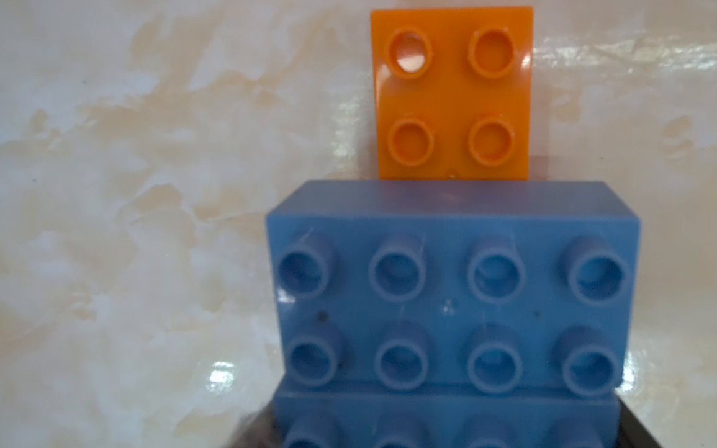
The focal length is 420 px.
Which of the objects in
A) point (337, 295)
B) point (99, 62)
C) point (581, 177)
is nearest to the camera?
point (337, 295)

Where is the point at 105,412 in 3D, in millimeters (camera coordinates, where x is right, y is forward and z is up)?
(-78, 157, -55)

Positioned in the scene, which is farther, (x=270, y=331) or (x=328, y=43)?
(x=270, y=331)

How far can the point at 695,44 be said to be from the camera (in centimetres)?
8.2

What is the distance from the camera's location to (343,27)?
0.100m

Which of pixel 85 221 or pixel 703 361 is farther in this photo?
pixel 85 221

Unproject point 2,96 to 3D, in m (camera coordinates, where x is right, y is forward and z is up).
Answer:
(-0.093, 0.128, 0.033)

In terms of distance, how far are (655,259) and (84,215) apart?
0.158 metres

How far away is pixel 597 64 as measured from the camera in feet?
0.289

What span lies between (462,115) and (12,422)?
175 mm

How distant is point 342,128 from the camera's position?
0.108 metres

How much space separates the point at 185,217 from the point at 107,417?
2.89 inches

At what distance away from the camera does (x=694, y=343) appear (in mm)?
104

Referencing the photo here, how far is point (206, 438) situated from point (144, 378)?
26 millimetres

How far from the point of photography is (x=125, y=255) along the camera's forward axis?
5.34 inches

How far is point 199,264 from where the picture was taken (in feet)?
0.430

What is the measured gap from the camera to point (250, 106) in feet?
0.369

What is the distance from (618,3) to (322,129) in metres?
0.077

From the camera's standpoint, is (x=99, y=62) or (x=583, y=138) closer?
(x=583, y=138)

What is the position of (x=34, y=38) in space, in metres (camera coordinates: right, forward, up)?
(-0.081, 0.120, 0.045)

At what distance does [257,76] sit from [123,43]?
0.035 m

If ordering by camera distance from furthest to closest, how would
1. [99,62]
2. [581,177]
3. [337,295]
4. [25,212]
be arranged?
[25,212], [99,62], [581,177], [337,295]

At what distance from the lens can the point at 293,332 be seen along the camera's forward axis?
8.1 centimetres
